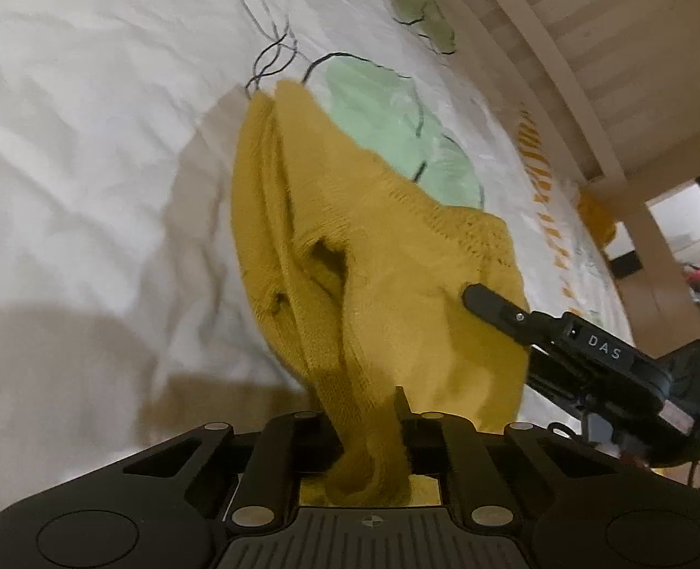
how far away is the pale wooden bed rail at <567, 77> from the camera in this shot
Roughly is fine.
90 cm
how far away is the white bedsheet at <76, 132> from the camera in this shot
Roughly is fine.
13 cm
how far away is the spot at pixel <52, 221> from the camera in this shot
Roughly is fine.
11 cm
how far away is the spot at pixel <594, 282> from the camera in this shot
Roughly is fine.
77 cm
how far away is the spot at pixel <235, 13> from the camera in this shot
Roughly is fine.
25 cm
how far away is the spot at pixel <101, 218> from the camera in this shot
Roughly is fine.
13 cm
